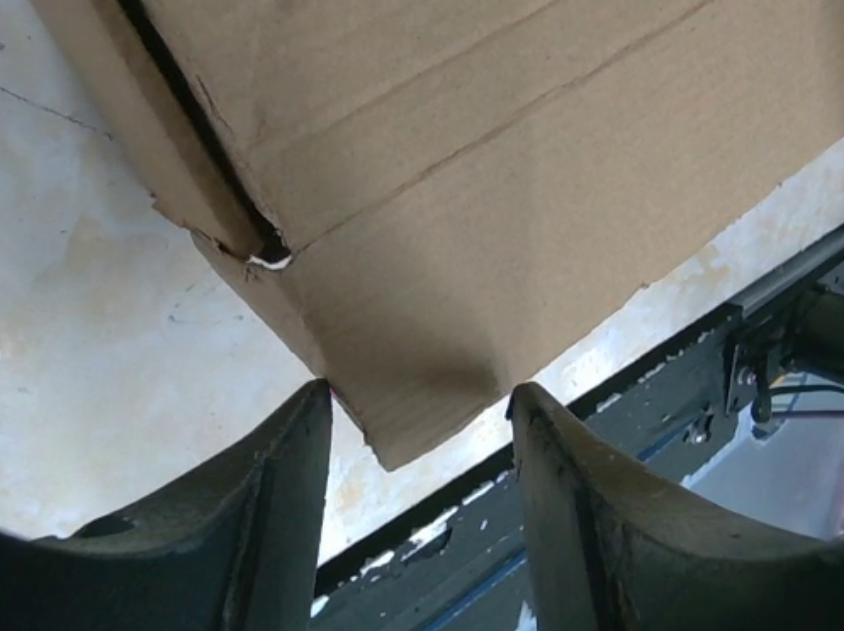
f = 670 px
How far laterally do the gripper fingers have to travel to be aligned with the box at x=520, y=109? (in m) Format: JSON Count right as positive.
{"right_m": 0.018}
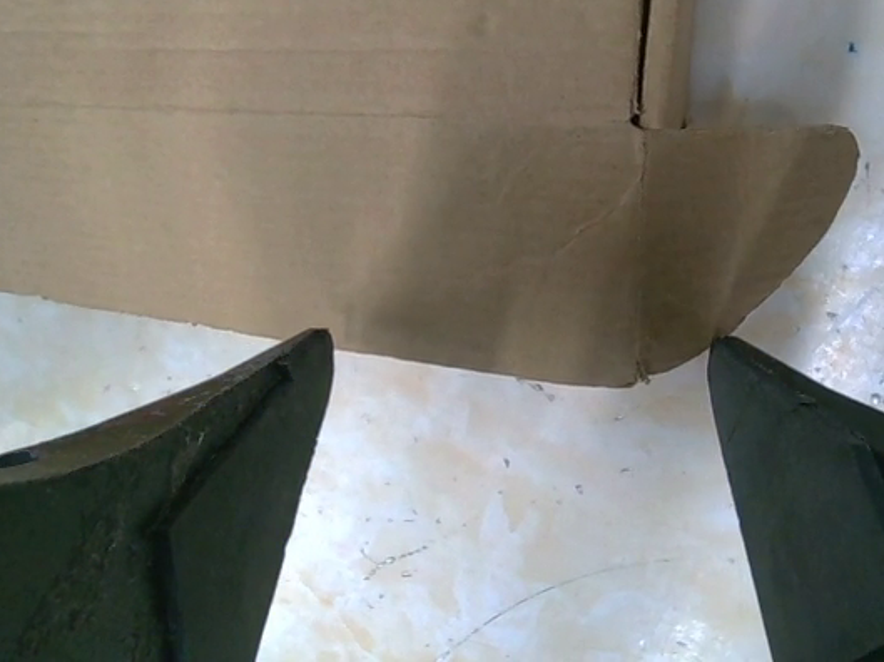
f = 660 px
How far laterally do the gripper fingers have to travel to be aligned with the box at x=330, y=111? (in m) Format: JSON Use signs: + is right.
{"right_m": -0.044}
